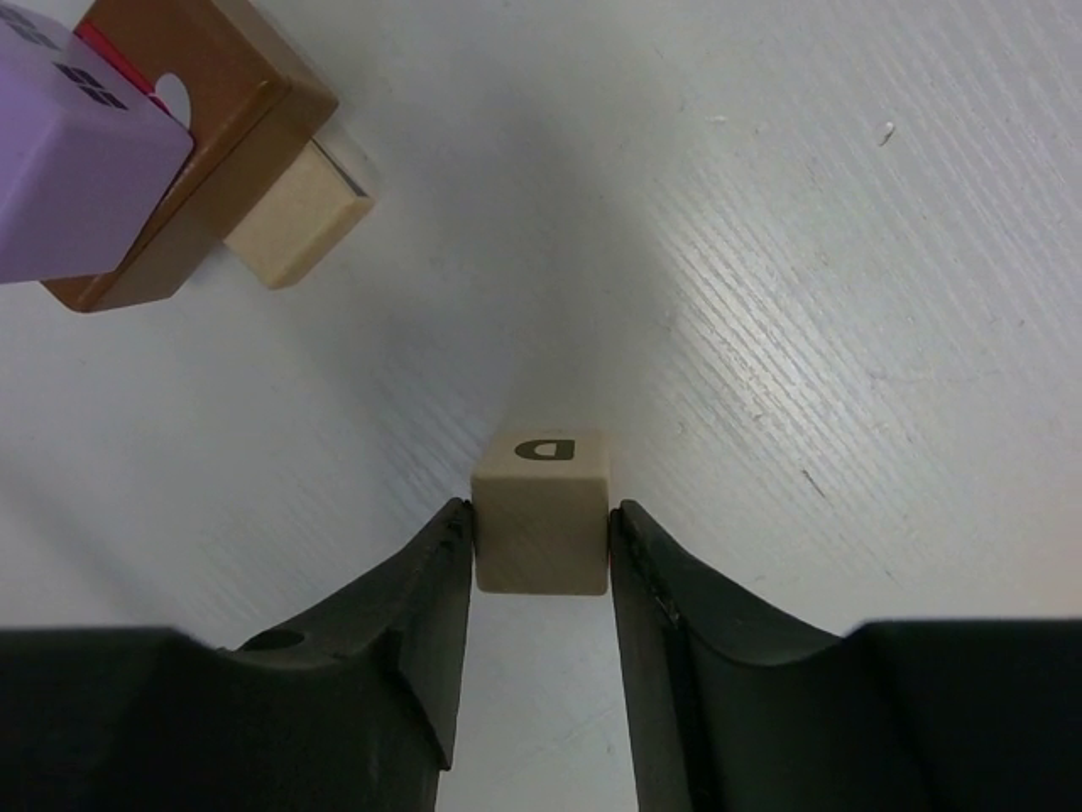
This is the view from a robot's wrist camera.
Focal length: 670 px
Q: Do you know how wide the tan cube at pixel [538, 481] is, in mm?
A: Just about 27 millimeters.
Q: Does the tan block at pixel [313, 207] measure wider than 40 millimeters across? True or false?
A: False.
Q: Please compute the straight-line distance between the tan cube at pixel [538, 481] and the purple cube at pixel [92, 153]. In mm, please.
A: Around 92 millimeters, point to point.
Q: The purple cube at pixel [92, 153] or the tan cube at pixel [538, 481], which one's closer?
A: The purple cube, I think.
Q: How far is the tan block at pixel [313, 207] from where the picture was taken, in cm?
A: I'd say 14.5 centimeters.
